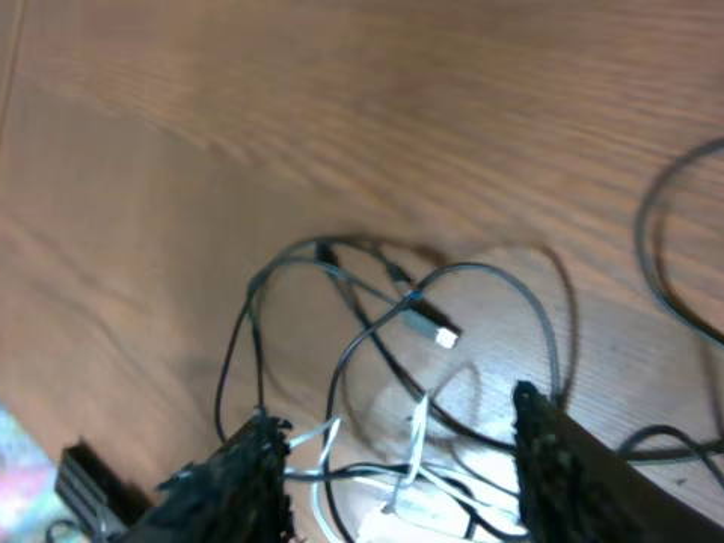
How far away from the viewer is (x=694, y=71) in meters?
0.258

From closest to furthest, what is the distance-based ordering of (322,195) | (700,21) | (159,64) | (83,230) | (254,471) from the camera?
1. (254,471)
2. (700,21)
3. (322,195)
4. (159,64)
5. (83,230)

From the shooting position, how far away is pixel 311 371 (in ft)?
1.328

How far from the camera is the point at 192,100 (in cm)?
49.1

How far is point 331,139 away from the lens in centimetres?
39.5

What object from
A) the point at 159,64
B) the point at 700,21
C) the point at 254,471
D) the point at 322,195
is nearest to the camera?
the point at 254,471

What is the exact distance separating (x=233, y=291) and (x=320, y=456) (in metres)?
0.167

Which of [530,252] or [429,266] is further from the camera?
[429,266]

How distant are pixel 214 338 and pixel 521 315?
29.2 centimetres

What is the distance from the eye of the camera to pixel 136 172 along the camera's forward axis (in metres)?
0.542

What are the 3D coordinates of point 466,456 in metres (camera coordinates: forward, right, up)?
(0.330, 0.072, -0.126)

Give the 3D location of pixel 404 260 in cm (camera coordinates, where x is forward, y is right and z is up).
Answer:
(35.7, 3.2, 0.8)

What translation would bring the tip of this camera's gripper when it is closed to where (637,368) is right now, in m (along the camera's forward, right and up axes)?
(0.178, 0.154, -0.021)

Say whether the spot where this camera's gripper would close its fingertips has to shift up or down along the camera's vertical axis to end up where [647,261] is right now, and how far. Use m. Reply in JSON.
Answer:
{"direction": "up", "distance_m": 0.040}

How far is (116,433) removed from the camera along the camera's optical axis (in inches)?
22.08

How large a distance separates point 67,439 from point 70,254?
0.231m

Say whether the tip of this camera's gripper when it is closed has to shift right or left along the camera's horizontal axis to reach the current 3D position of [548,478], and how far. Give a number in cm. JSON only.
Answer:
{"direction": "right", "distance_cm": 2.5}

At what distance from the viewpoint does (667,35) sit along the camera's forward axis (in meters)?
0.265

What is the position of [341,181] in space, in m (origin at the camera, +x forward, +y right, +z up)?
(0.389, -0.016, 0.071)

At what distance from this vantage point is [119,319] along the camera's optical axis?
21.98 inches

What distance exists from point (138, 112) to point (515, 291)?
45.3cm

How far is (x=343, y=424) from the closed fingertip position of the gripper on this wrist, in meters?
0.305

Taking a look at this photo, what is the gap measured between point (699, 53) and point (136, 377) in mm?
564

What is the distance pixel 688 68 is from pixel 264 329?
1.170 ft

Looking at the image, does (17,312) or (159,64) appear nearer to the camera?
(159,64)

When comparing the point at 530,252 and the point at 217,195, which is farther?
the point at 217,195

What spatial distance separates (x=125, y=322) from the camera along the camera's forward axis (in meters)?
0.551
